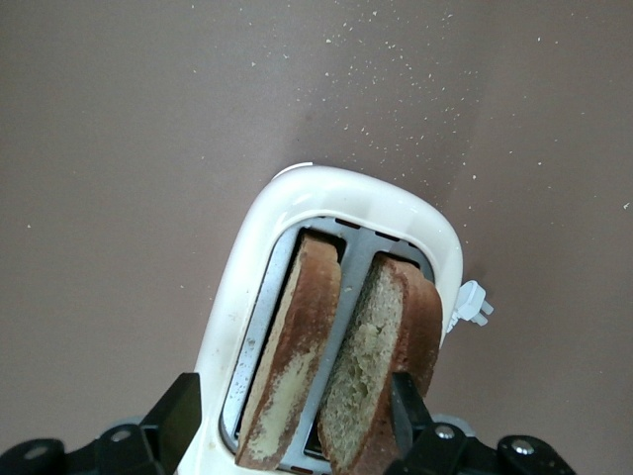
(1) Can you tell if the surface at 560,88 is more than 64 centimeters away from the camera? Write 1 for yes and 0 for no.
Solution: 0
